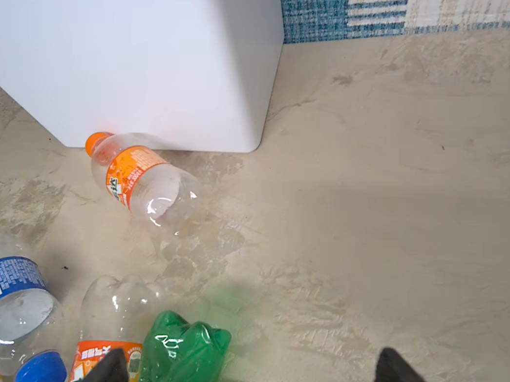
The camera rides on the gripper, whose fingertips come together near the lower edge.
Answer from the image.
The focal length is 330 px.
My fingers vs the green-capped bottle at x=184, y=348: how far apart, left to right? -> 4.2 centimeters to the left.
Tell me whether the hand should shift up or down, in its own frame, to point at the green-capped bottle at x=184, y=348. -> Down.
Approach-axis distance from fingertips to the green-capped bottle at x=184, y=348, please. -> About 8.4 centimeters.
